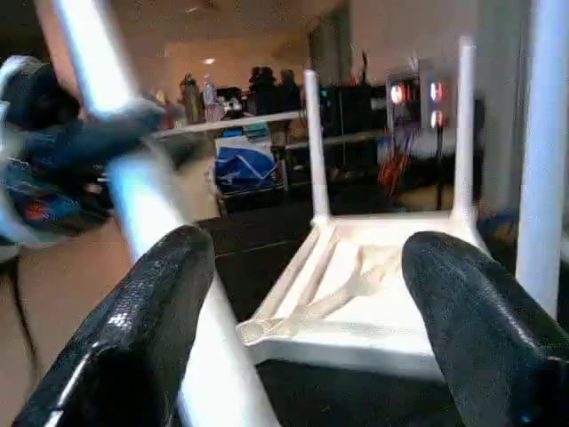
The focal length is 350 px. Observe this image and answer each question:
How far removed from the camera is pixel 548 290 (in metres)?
0.350

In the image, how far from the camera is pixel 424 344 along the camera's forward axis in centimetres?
48.2

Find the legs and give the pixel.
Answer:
(313, 147)

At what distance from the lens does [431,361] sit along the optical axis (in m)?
0.467
